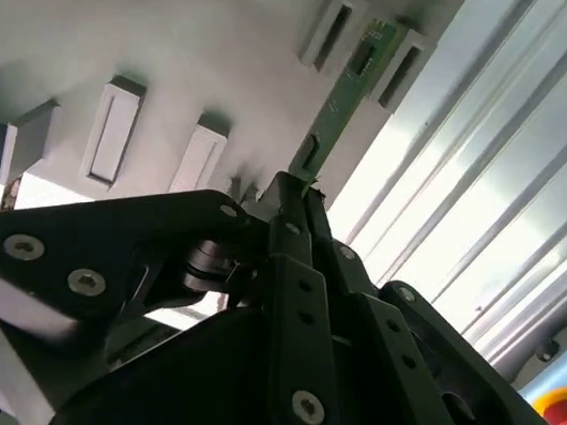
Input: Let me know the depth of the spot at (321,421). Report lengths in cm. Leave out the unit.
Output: 6.1
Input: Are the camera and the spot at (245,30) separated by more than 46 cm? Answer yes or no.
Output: No.
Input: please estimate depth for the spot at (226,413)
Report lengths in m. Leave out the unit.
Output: 0.063
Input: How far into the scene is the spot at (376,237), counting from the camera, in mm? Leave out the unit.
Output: 275
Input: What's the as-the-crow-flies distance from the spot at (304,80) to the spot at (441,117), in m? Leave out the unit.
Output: 0.080
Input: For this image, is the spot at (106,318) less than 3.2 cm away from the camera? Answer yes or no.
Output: No.
